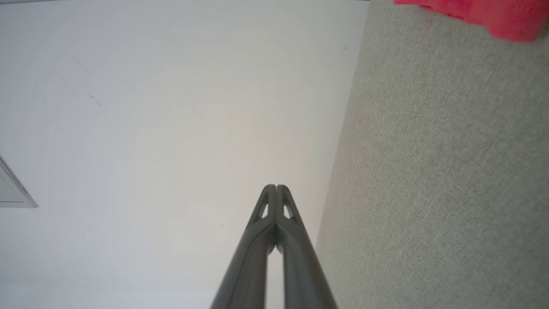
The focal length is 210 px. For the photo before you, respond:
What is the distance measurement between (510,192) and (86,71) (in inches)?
27.87

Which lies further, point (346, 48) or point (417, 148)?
point (346, 48)

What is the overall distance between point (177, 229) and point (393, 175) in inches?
26.97

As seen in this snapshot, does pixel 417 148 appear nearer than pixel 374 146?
Yes

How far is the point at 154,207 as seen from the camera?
64.6 cm

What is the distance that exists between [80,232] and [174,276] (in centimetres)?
34.0

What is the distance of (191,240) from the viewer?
0.712 m

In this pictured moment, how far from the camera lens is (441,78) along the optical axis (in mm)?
152

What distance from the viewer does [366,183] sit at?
270mm

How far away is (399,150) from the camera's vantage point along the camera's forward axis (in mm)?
202

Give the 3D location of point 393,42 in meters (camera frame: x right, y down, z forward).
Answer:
(0.123, -0.115, 0.215)

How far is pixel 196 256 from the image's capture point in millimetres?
740

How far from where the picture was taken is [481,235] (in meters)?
0.123

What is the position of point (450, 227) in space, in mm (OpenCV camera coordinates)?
(123, 51, 144)

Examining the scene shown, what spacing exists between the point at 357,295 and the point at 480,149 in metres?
0.258

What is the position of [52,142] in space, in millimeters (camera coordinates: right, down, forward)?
(-575, -30, 525)

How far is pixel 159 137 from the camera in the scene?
566mm

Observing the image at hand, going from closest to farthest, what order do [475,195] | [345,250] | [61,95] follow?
[475,195] → [345,250] → [61,95]

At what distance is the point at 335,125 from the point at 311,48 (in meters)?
0.213

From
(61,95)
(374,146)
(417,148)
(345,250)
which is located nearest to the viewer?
(417,148)

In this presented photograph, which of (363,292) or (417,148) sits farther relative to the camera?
(363,292)

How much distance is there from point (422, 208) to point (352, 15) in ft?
1.645

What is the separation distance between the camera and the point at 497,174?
114mm
